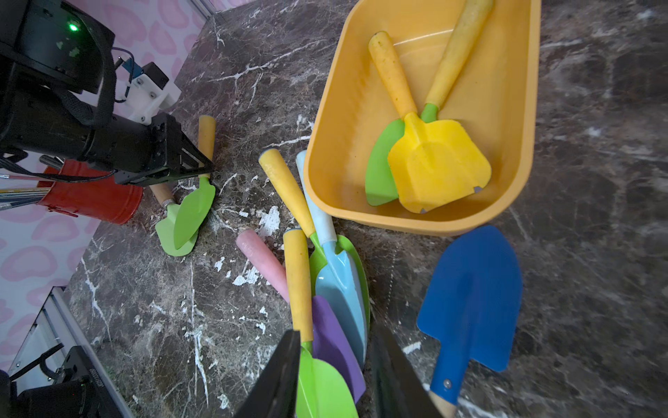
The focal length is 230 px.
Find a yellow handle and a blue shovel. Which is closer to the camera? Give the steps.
Yellow handle: at (381, 48), depth ≈ 24.8 cm
Blue shovel: at (469, 311), depth ≈ 17.7 cm
Depths: 17.7 < 24.8
Closer to the camera: blue shovel
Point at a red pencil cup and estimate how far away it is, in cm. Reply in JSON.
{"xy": [105, 201], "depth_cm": 42.6}
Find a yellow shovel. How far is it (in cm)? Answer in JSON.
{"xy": [439, 166], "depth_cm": 20.7}
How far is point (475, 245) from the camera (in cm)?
19.1
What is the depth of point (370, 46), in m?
0.258
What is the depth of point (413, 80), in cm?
26.1
